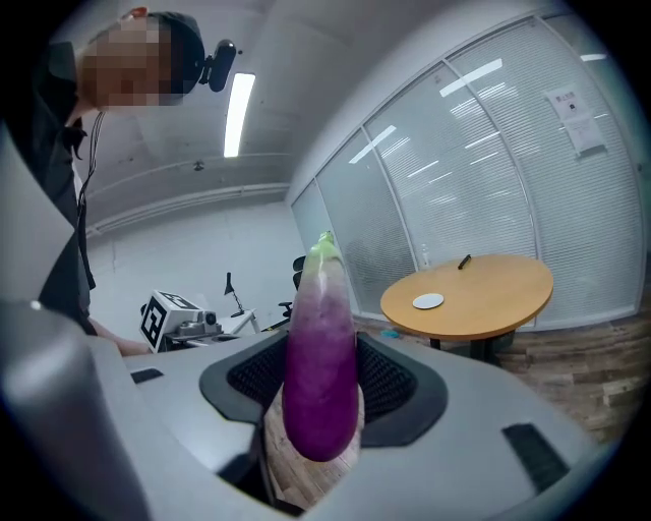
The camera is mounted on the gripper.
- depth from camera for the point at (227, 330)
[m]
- 1.115 metres
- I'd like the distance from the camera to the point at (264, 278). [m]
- 2.964 metres
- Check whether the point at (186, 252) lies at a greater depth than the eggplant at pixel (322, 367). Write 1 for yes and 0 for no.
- 1
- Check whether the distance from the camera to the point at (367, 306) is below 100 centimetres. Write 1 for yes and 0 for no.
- 0
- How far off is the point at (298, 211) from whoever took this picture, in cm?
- 309.7 centimetres
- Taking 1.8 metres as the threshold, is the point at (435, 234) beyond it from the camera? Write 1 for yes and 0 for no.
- 0
